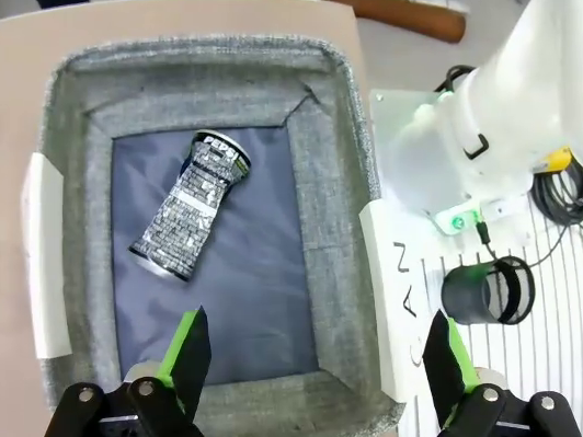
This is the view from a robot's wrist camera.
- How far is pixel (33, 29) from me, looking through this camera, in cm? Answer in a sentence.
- In this image, the depth of pixel (33, 29) is roughly 29.1 centimeters.
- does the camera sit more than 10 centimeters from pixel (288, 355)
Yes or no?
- Yes.
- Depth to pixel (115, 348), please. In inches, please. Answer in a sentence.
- The estimated depth of pixel (115, 348) from the camera is 9.3 inches.
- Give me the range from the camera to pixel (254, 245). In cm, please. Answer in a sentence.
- The estimated depth of pixel (254, 245) from the camera is 27.3 centimeters.
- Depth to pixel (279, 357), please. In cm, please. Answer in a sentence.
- Looking through the camera, pixel (279, 357) is about 25.5 centimeters away.
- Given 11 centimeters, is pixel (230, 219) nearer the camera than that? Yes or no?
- No.
